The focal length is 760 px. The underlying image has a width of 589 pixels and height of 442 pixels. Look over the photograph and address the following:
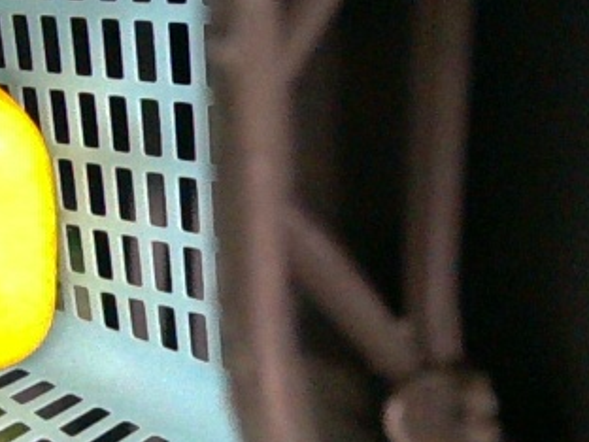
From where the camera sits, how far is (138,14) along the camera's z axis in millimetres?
266

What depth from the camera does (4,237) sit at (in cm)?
28.8

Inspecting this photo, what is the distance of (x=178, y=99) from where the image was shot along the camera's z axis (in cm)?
26.8

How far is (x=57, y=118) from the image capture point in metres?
0.30

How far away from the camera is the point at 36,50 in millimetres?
295

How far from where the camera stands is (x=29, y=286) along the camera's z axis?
29.8 cm

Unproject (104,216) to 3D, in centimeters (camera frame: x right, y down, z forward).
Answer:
(-7.3, -0.2, 30.3)

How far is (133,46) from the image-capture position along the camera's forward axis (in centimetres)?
27.2

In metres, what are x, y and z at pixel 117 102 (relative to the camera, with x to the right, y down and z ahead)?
(-0.064, -0.043, 0.285)

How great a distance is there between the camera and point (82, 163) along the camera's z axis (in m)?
0.30

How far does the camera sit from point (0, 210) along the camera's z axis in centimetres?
28.4

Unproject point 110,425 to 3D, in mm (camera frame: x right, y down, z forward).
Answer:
(-67, 76, 284)
